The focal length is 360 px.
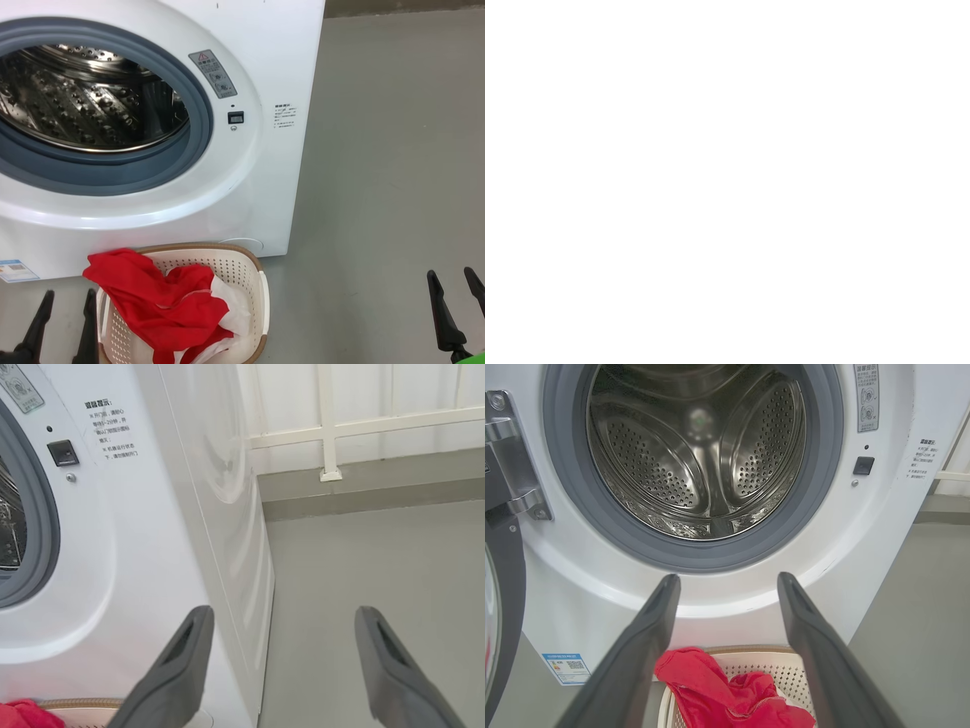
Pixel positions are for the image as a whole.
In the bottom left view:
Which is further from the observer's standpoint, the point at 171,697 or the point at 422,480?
the point at 422,480

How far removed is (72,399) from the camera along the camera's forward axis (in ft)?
0.926

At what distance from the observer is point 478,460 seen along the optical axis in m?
1.023

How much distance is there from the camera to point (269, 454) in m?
1.140

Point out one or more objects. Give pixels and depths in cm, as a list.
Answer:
- white railing (460, 412): 95.9 cm

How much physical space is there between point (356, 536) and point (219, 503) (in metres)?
0.582

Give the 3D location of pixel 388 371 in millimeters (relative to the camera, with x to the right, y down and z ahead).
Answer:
(413, -493, 991)

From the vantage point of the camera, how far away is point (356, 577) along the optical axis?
791mm

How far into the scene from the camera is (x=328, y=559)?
0.866 meters

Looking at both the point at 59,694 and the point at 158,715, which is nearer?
the point at 158,715

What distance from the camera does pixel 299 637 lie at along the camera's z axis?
677 millimetres

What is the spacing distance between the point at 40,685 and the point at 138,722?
0.525 m

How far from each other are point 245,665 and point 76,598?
227 mm

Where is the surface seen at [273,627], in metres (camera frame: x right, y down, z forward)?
(0.062, 0.164, 0.716)

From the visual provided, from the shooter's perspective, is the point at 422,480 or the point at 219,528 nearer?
the point at 219,528

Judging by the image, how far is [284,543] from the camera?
96.5cm

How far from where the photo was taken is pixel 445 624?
61.9 centimetres

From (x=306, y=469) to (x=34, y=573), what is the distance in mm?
909
